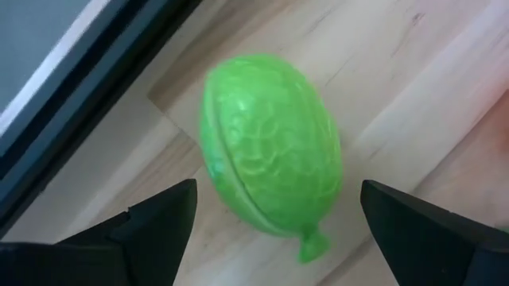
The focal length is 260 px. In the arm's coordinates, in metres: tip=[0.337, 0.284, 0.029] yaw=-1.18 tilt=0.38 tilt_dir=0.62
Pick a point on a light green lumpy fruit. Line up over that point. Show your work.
Light green lumpy fruit: pixel (269, 138)
Going straight down, the gripper lands at: (280, 190)
Gap right in the picture: about -0.005 m
Gap up in the picture: about 0.020 m
Picture right, in the arm's axes = (cos(yaw), sin(yaw)) = (cos(-1.18), sin(-1.18)) = (0.381, -0.925)
Picture up, in the arm's axes = (-sin(yaw), cos(yaw)) = (0.925, 0.381)
Move = gap right * picture right + gap up * picture up = -0.005 * (0.381, -0.925) + 0.020 * (0.925, 0.381) = (0.017, 0.012) m
Target = tip + move = (0.337, 0.284) + (0.017, 0.012) = (0.354, 0.296) m
Length of the move = sqrt(0.017^2 + 0.012^2) = 0.021 m
Already lined up (within 0.02 m)? 0.021 >= 0.02, so no
